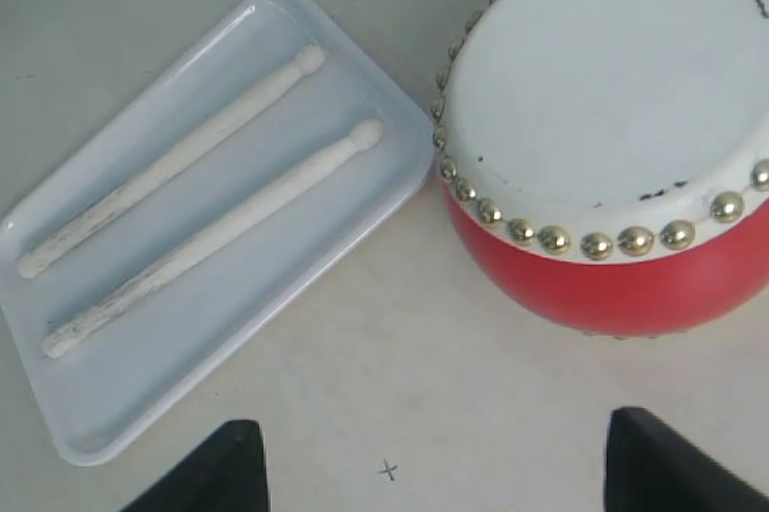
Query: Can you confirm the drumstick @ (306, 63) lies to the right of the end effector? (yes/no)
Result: No.
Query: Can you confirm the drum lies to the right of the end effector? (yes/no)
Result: Yes.
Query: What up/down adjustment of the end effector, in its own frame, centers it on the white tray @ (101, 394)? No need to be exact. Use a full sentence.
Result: In the gripper's own frame, the vertical correction needed to align with the white tray @ (101, 394) is 12 centimetres down.
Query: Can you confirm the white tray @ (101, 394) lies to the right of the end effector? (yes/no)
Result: No.
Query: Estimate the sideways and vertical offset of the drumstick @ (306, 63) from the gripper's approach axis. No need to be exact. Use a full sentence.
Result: The in-plane displacement from the gripper axis to the drumstick @ (306, 63) amounts to 6 centimetres left and 4 centimetres up.
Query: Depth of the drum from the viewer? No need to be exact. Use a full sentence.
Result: Seen from the camera, the drum lies at a depth of 21 centimetres.
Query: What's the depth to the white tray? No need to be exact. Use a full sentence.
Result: In this image, the depth of the white tray is roughly 38 centimetres.
